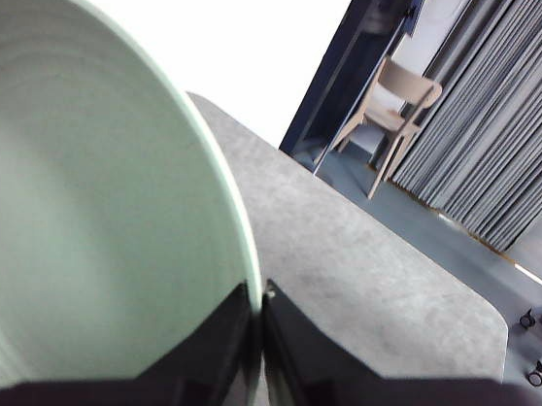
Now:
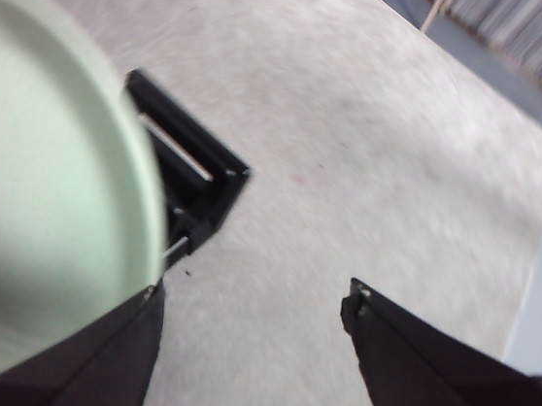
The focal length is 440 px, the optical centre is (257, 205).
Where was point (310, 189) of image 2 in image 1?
hidden
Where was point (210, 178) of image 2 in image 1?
hidden
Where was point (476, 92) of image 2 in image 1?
[419, 265]
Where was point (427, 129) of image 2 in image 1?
[380, 302]
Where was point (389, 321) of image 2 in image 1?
on the gripper
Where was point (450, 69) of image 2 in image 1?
[394, 245]
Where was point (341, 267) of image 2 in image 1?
out of view
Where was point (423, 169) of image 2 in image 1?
[380, 341]
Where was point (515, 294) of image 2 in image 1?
out of view
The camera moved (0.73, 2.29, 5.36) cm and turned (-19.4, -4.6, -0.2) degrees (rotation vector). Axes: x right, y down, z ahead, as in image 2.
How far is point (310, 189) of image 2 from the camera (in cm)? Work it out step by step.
Same point in image 1: hidden, so can't triangulate
Depth by eye: about 43.4 cm
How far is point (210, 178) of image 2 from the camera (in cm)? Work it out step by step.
Same point in image 1: hidden, so can't triangulate
Depth by eye: about 33.1 cm
